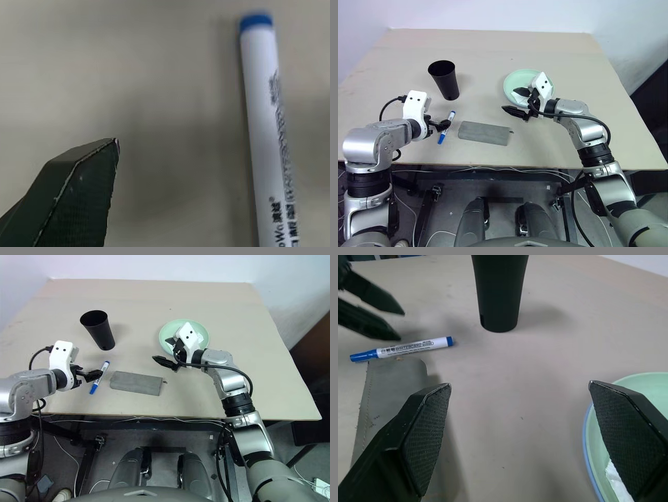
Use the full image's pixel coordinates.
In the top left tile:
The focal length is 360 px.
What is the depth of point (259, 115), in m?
0.124
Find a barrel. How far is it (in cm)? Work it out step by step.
Location: (272, 173)
Endpoints: (250, 177), (291, 173)
Size in the image = sqrt((291 - 250)^2 + (177 - 173)^2) = 41 px
True size ≈ 1.4 cm
Distance = focal length * true size / size in the image = 360 * 1.4 / 41 = 12.3 cm
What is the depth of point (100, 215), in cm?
8.6
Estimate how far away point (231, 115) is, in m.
0.132
